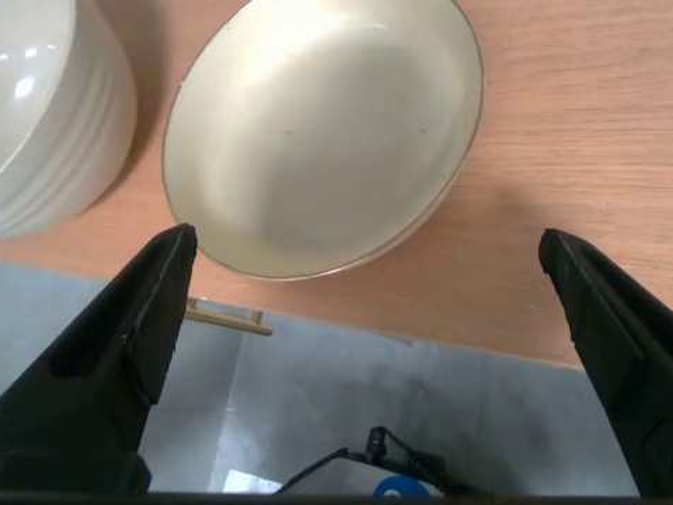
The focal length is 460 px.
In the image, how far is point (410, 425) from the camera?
897 mm

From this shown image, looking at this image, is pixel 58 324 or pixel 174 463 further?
pixel 174 463

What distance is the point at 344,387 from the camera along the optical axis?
96.4 centimetres

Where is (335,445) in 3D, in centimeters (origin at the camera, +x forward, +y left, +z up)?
(94.8, 0.0, -40.0)

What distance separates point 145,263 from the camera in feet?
0.341

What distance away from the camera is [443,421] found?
0.874 m

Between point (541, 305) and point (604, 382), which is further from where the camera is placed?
point (541, 305)

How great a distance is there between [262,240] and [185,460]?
874 millimetres

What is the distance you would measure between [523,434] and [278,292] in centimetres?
76.6

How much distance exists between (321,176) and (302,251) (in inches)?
1.59

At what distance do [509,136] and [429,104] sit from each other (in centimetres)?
3.9

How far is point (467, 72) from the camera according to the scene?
186 millimetres

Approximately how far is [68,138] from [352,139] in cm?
13.0

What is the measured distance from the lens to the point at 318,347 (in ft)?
3.292

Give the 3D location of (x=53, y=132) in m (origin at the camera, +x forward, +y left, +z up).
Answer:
(0.198, 0.122, 0.052)

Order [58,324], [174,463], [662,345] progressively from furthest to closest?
1. [174,463]
2. [58,324]
3. [662,345]

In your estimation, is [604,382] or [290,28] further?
[290,28]

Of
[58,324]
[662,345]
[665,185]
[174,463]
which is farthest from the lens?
[174,463]

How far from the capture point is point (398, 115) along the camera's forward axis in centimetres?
21.8

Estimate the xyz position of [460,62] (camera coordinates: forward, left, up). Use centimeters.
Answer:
(19.0, -5.2, 7.9)

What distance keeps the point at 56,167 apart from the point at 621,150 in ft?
0.798

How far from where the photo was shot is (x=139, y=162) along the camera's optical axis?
28.1 cm

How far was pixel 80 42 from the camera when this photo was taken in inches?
7.78
